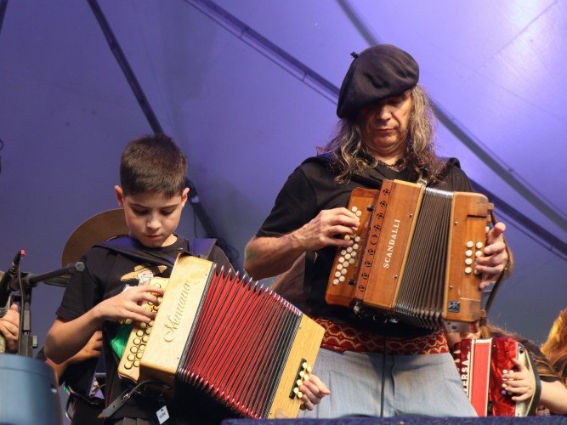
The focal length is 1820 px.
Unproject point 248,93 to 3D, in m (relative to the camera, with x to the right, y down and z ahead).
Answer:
(-0.25, -0.86, 13.02)

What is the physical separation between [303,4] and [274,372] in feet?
24.2

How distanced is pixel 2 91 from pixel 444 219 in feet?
24.2

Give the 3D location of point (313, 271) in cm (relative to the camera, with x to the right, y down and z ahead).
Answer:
(10, 20, 604)

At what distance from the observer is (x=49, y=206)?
42.3 feet

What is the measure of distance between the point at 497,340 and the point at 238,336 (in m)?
2.60

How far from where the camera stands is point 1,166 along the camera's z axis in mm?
12533

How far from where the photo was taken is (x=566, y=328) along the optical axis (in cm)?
1036

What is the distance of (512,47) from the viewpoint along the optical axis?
12.5 metres

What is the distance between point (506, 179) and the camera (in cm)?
1273

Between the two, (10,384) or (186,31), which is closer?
(10,384)

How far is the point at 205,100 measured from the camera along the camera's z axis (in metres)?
13.1

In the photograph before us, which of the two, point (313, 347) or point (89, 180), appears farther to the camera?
point (89, 180)

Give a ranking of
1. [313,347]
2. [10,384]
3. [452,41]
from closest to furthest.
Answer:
[10,384]
[313,347]
[452,41]

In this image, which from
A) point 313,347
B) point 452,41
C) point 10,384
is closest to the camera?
point 10,384

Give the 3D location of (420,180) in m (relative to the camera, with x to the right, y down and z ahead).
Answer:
(0.47, -0.11, 6.20)

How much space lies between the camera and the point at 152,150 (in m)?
6.58

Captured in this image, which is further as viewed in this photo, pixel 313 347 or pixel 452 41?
pixel 452 41

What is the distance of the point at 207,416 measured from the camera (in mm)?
5541

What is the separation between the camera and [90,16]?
12.8 metres

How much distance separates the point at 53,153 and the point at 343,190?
7015 mm

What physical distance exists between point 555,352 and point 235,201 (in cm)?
370

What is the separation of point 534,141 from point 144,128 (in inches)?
111
